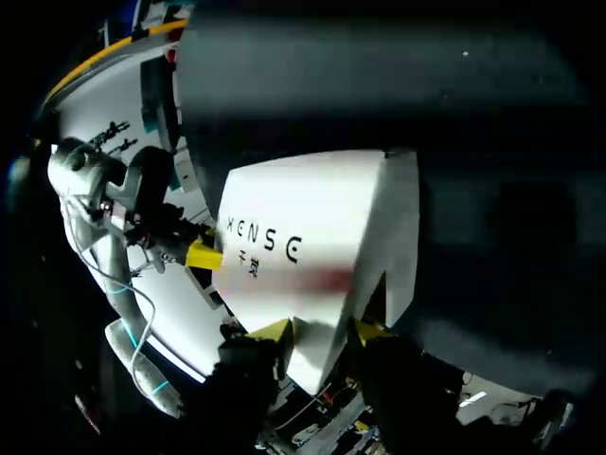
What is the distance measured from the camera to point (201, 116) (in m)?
0.324

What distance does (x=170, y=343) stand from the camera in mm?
2509

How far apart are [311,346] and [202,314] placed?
3.848m

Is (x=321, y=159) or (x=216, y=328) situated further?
(x=216, y=328)

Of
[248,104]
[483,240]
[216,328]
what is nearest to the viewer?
[483,240]

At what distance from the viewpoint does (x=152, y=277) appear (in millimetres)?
2300

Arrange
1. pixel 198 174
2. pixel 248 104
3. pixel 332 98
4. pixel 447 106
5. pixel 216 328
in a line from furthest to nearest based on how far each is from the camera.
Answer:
pixel 216 328 > pixel 198 174 > pixel 248 104 > pixel 332 98 > pixel 447 106

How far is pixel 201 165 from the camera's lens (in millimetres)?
476

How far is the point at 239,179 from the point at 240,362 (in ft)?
0.564

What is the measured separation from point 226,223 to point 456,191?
20.7 cm

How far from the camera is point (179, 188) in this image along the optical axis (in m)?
2.176

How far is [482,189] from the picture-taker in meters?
0.087

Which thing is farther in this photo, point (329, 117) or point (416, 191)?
point (329, 117)

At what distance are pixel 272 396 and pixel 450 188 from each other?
0.151 metres

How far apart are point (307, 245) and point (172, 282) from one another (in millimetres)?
3478

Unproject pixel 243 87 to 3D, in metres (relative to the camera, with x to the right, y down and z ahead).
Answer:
(-0.095, -0.203, 0.187)

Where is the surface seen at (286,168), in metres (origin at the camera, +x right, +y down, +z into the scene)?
(-0.020, -0.050, 0.126)

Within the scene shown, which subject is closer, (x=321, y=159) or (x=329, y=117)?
(x=321, y=159)

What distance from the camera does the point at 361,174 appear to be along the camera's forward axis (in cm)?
8.6

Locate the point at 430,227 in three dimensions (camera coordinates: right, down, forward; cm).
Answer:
(8.4, -1.2, 12.9)

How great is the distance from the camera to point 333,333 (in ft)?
0.324

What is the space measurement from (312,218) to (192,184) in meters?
2.807

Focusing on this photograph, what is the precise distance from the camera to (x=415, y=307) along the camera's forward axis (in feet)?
0.584
